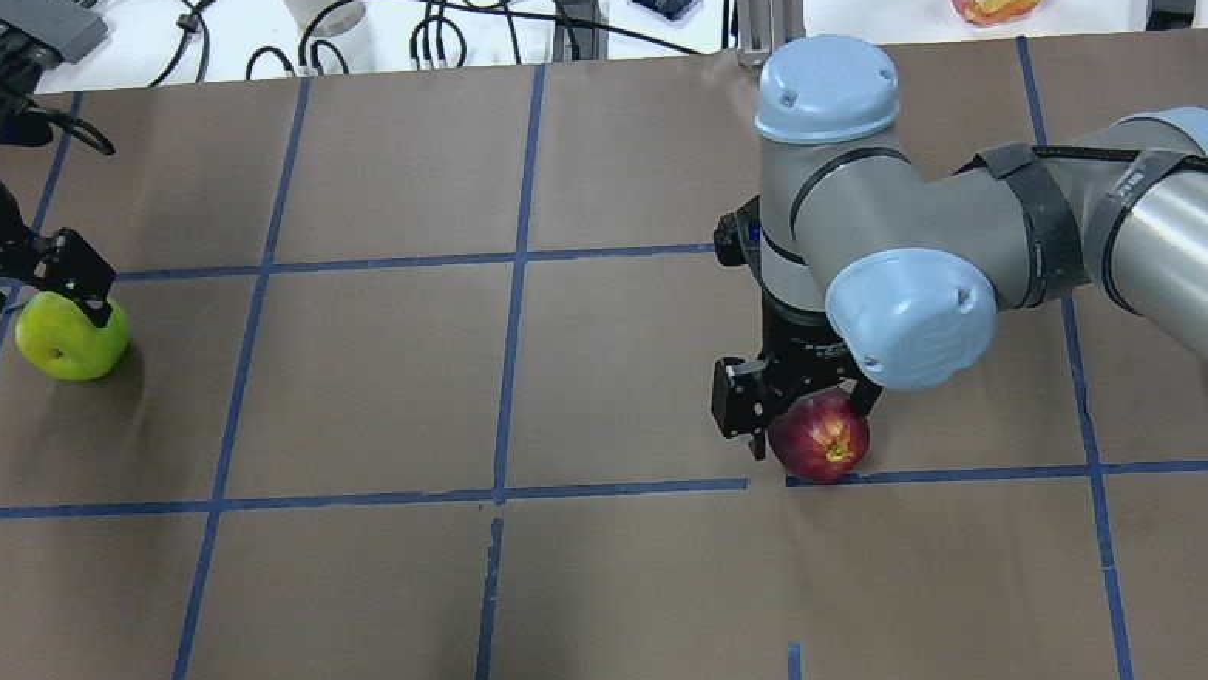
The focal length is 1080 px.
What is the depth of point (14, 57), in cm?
122.3
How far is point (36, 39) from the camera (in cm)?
122.2
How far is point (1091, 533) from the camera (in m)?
0.85
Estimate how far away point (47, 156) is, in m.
1.08
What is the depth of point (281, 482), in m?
0.91
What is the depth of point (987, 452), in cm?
88.6
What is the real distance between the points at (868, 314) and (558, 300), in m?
0.52
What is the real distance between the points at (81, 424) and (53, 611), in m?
0.17
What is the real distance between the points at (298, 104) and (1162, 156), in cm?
90.9
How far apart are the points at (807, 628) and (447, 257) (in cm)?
48.8
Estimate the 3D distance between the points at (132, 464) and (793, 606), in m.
0.58
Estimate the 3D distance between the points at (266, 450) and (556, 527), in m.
0.27
